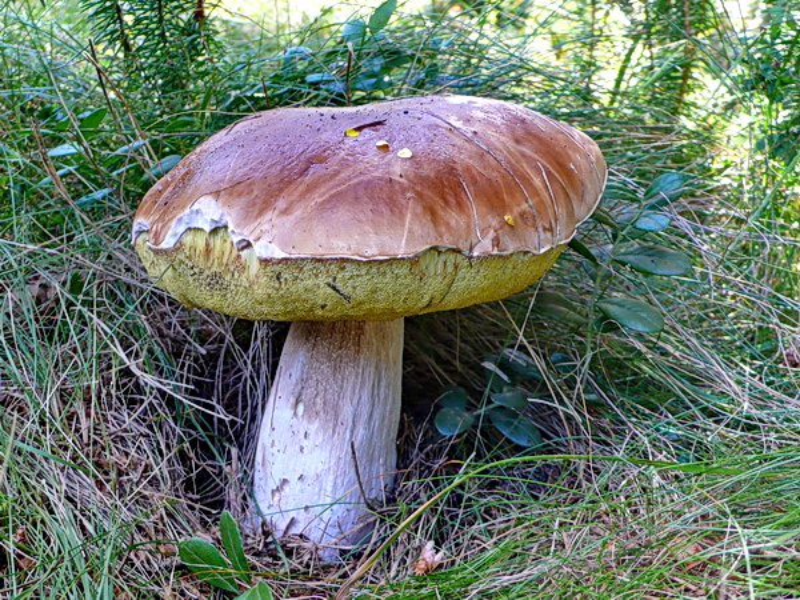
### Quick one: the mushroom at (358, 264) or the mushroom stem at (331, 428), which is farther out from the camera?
mushroom stem

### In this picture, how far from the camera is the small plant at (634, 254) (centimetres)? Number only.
39.4

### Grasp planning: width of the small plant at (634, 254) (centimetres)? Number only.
4.4

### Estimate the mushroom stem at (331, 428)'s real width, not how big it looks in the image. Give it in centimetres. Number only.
4.6

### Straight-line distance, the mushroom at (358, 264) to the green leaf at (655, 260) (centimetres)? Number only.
13.3

